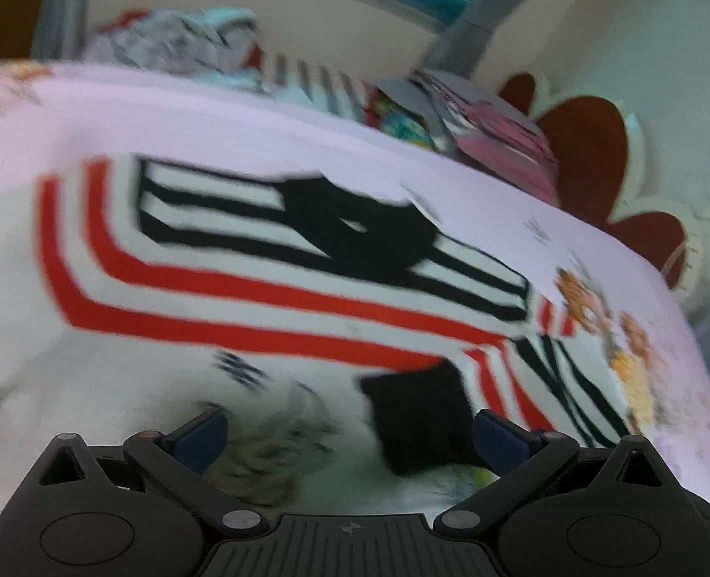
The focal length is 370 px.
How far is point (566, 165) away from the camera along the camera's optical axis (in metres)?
1.30

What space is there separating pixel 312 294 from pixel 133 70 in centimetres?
40.7

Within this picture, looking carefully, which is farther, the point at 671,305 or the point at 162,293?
the point at 671,305

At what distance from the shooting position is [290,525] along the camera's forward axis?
56 millimetres

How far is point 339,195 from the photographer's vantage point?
341 mm

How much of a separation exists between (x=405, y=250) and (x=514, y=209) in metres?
0.30

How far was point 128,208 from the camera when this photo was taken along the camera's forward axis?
22.3cm

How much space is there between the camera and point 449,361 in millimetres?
253

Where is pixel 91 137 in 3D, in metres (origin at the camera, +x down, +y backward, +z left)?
(-0.144, -0.257, 0.236)

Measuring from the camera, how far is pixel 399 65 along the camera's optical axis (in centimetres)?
164.1

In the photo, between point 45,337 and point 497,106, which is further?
point 497,106

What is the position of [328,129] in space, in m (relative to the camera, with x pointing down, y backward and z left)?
(-0.195, -0.429, 0.032)

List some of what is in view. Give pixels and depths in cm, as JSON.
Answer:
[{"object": "black cuff", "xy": [416, 421], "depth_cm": 21.3}, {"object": "black collar", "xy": [366, 225], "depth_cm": 32.2}, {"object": "pink bedsheet", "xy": [251, 121], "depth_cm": 37.2}, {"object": "small white shirt", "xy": [262, 296], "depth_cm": 22.1}]

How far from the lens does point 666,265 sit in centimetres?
88.8

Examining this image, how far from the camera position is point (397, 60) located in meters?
1.62

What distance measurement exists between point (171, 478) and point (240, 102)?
1.410ft

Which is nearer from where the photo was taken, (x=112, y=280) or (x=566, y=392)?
(x=112, y=280)

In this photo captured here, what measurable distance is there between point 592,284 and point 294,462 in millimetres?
529
